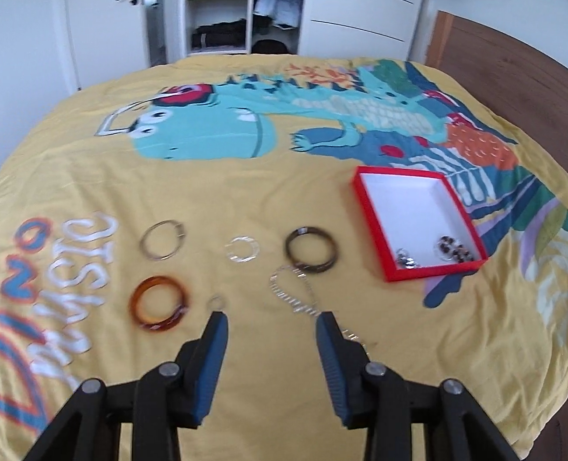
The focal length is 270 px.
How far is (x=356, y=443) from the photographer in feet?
0.689

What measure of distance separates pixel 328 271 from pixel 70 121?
0.893 meters

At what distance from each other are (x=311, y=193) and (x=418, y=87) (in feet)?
2.669

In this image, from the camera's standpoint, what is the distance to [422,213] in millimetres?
451

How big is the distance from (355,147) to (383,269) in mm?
312

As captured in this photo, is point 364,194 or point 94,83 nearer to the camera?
point 364,194

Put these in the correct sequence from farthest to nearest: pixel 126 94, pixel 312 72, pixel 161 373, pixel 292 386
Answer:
pixel 312 72
pixel 126 94
pixel 292 386
pixel 161 373

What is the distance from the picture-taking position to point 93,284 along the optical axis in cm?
29.5

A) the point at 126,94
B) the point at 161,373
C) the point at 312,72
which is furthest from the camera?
the point at 312,72

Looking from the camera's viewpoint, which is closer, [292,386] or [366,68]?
[292,386]

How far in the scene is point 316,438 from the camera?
0.700ft

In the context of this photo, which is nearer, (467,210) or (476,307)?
(476,307)

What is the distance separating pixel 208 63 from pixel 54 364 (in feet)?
3.628

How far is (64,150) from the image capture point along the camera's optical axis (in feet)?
1.619

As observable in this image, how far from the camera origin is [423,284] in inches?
13.90

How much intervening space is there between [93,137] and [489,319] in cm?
92.4

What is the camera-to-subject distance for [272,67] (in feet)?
3.041

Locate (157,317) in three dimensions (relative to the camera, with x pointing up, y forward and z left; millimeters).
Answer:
(-103, 285, 152)

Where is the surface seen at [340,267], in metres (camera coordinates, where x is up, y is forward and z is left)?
(-0.051, 0.362, -0.078)

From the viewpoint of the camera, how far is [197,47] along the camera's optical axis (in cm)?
131.8

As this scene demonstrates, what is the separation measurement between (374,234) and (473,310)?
206 mm

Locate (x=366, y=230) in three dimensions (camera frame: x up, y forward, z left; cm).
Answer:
(0.1, 40.9, -12.9)

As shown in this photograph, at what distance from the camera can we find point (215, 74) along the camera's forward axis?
82.1 cm
